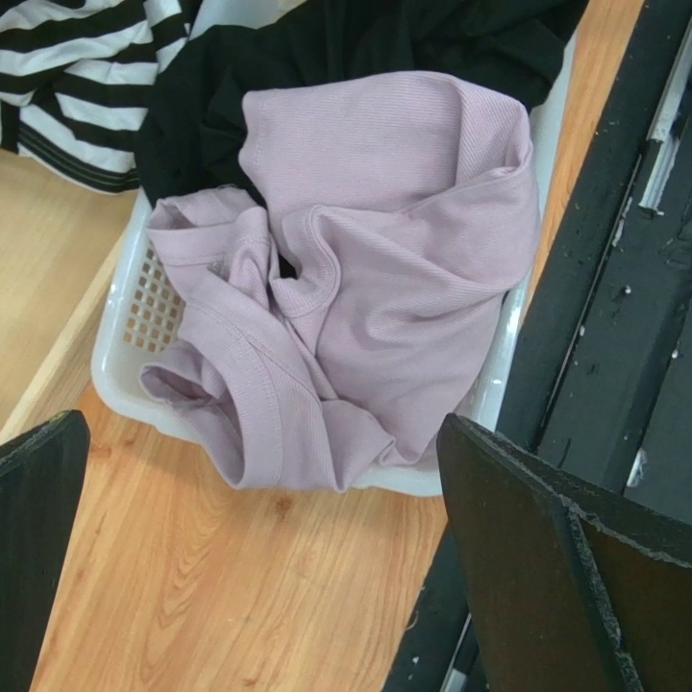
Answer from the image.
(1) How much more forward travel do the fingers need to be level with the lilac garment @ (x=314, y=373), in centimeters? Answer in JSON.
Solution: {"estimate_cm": 14.6}
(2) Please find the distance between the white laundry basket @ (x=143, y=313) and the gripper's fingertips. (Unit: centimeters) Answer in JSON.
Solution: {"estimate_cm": 32.0}
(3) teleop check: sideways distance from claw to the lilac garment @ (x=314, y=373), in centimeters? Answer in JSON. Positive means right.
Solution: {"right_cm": 2.9}
